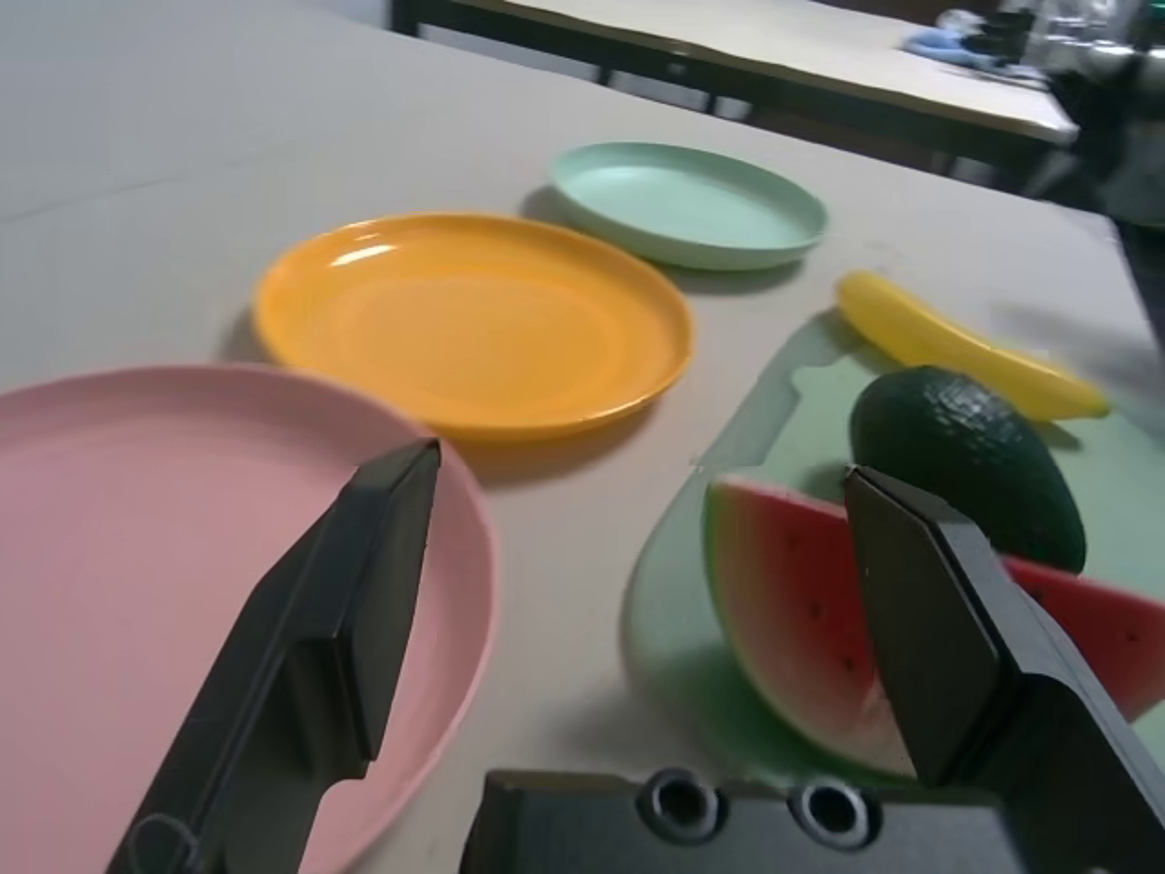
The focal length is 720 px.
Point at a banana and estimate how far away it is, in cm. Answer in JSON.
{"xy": [880, 308], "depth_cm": 38.7}
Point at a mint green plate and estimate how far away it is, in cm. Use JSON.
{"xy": [688, 208], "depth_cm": 51.2}
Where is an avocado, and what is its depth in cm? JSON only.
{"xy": [929, 426], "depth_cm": 25.6}
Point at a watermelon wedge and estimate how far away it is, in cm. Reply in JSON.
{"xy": [778, 547], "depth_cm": 17.9}
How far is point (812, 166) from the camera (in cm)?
64.4
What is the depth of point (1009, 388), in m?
0.353
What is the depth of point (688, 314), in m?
0.359
